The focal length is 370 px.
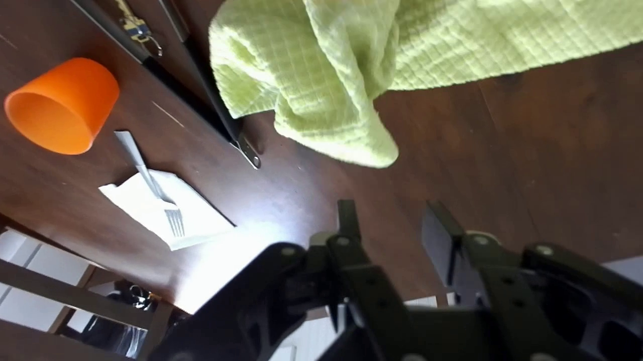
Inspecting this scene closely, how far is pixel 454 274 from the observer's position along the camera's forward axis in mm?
132

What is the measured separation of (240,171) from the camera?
50.7 cm

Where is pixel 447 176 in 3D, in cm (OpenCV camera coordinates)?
(16.3, -0.8, 48.7)

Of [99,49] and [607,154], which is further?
[607,154]

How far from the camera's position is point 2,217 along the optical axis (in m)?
0.65

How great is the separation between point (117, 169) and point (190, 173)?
0.348 ft

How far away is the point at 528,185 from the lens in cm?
48.7

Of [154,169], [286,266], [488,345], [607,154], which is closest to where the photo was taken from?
[488,345]

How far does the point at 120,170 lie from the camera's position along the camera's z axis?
1.724 feet

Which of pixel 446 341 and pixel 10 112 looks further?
pixel 10 112

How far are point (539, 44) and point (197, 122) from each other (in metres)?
0.37

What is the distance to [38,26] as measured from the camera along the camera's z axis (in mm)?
375

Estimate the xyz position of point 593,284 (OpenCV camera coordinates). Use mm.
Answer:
(75, 28, 102)

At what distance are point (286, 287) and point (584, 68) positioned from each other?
396 mm

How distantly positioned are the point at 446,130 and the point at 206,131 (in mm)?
292

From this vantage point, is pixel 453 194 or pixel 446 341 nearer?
pixel 446 341

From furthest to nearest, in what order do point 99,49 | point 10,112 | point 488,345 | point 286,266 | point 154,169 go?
point 154,169 → point 99,49 → point 10,112 → point 286,266 → point 488,345

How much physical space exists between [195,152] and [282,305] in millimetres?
414

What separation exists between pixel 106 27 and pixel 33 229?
0.48 meters

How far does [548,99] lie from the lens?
0.39 metres

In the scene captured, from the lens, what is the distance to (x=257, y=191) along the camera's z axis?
0.54 meters

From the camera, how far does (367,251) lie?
0.63 metres

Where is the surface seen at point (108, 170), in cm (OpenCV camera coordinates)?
(-30.8, -1.8, 52.7)
